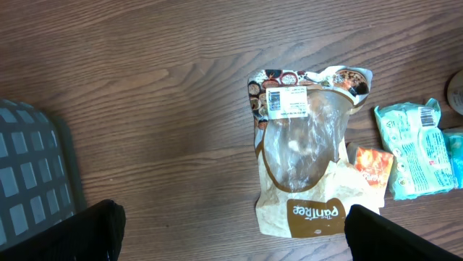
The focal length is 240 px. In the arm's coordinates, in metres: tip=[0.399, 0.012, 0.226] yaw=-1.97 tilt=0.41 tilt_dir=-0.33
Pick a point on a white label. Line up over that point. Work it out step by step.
White label: at (286, 98)
Where the gripper would land: (236, 147)
Error right in the image ≈ 0.061 m
Error up in the image ≈ 0.064 m
Image right, in the arm's axes = (cos(yaw), sin(yaw)) = (cos(-1.97), sin(-1.97)) = (-0.389, -0.921)
Image up, in the arm's axes = (-sin(yaw), cos(yaw)) = (0.921, -0.389)
Move = error right × image right + error up × image up = 0.061 × (-0.389, -0.921) + 0.064 × (0.921, -0.389) = (0.035, -0.081) m
New position = tip + move = (0.399, 0.012) + (0.035, -0.081) = (0.434, -0.069) m
Length of the move = √(0.035² + (-0.081)²) = 0.088 m
Already lined up (within 0.02 m)? 0.088 ≥ 0.02, so no
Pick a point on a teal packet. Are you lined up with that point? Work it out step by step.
Teal packet: at (422, 176)
Where the gripper would land: (236, 147)
Error right in the image ≈ 0.233 m
Error up in the image ≈ -0.029 m
Image right, in the arm's axes = (cos(yaw), sin(yaw)) = (cos(-1.97), sin(-1.97)) = (-0.389, -0.921)
Image up, in the arm's axes = (-sin(yaw), cos(yaw)) = (0.921, -0.389)
Move = error right × image right + error up × image up = 0.233 × (-0.389, -0.921) + (-0.029) × (0.921, -0.389) = (-0.117, -0.203) m
New position = tip + move = (0.399, 0.012) + (-0.117, -0.203) = (0.282, -0.191) m
Length of the move = √((-0.117)² + (-0.203)²) = 0.234 m
Lined up (within 0.02 m)? 0.234 ≥ 0.02, so no
